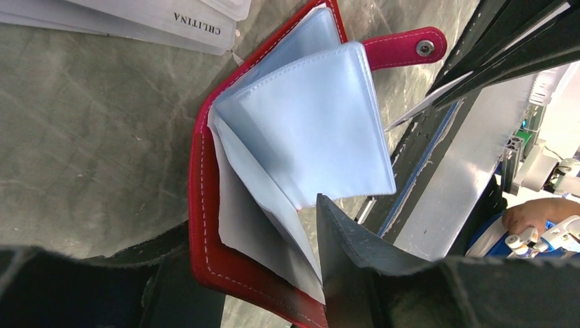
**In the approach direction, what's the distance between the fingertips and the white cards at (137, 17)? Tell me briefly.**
Estimated 13 mm.

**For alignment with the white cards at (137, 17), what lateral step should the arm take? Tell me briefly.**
Probably 42 mm to the left.

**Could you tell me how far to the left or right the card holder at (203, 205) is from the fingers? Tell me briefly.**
It comes to 22 mm to the left.

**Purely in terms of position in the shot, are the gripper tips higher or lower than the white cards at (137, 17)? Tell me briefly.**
In the shot, the gripper tips appear lower than the white cards at (137, 17).

